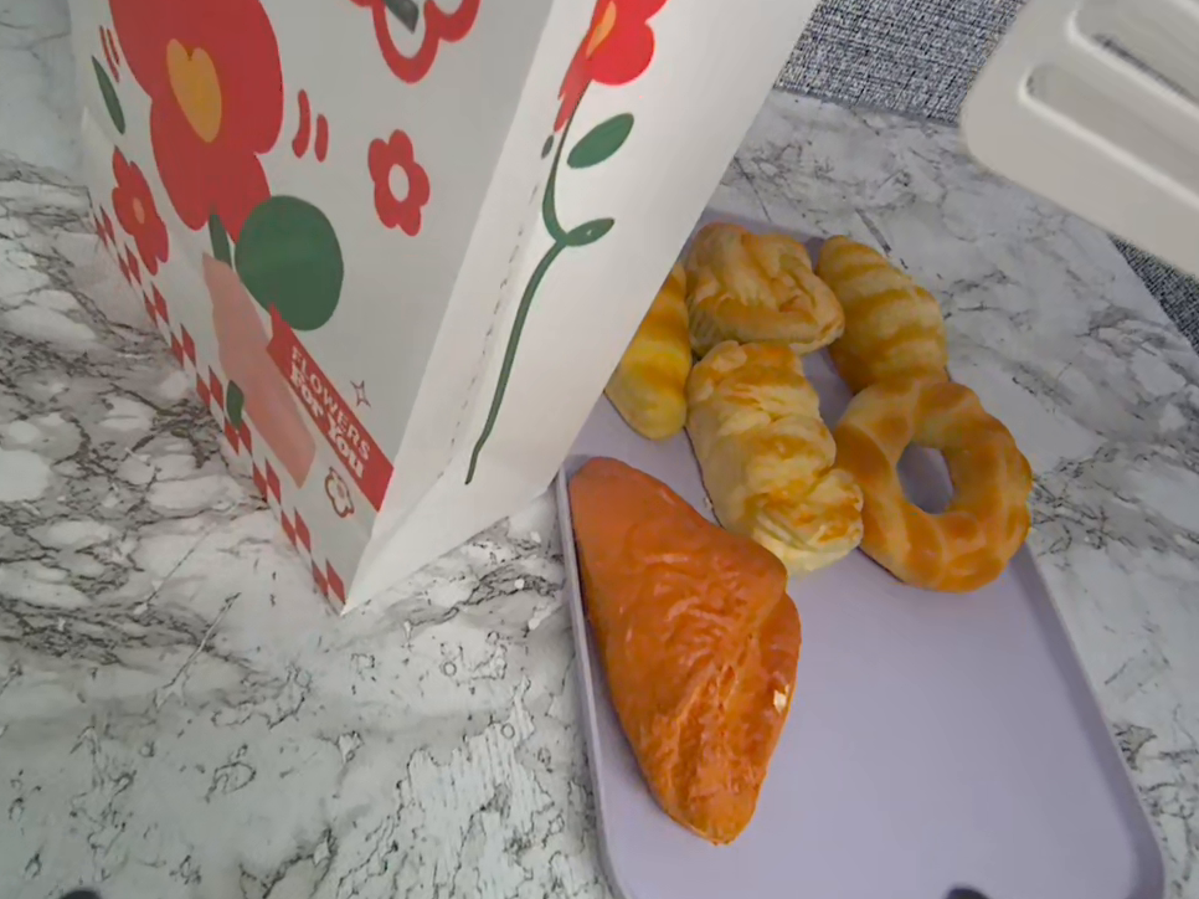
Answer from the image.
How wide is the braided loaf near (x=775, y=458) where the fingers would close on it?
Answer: 0.059 m
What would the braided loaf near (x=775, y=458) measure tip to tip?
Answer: 0.112 m
